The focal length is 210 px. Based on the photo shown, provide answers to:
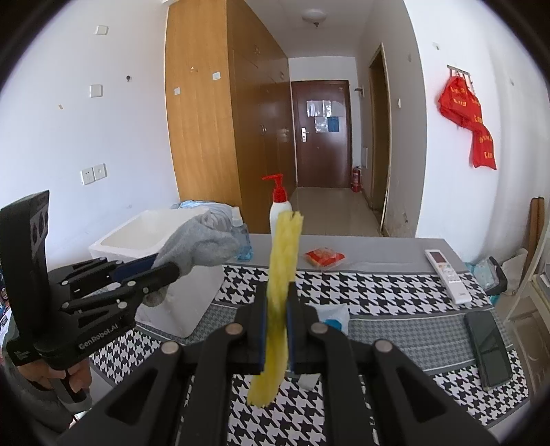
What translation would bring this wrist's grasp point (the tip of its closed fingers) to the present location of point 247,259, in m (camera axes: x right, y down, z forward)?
(-0.068, 0.027, 0.373)

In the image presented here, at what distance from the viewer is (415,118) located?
1048 millimetres

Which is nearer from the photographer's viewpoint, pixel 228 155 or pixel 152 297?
pixel 152 297

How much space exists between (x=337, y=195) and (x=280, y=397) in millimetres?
3482

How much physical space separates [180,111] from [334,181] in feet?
10.106

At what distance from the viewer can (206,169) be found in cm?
151.4

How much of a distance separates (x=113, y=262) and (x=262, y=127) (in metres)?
2.066

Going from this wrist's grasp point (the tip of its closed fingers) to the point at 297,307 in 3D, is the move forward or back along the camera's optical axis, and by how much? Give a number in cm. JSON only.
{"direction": "back", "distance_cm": 4.0}

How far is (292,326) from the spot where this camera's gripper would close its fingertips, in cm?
5.3

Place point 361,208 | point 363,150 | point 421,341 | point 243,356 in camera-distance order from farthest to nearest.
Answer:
point 363,150 > point 361,208 > point 421,341 > point 243,356

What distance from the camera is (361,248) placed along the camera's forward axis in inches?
19.87

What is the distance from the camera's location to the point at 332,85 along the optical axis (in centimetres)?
295.9

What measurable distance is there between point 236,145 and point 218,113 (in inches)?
11.34

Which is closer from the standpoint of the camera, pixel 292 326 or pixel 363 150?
pixel 292 326

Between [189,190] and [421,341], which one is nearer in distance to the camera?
[421,341]

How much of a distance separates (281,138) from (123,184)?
2138mm

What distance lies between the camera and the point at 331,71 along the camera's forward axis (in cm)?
282.8

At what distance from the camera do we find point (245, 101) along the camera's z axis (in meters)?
1.464

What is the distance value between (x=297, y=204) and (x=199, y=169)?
1831 mm

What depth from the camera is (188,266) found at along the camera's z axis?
7.18 inches

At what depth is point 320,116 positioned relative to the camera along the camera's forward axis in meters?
3.294

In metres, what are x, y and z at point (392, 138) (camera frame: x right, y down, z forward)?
(1.099, -0.891, 1.613)

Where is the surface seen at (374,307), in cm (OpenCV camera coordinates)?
(17.6, 13.1, 32.8)

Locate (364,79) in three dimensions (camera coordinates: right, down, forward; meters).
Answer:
(1.340, -2.327, 2.332)

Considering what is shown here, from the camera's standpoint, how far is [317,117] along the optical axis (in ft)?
10.877

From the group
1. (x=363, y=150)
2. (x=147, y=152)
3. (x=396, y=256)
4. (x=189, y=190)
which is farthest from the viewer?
(x=363, y=150)

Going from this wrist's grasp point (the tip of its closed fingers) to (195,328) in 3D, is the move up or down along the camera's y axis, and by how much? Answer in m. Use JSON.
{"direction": "down", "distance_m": 0.124}
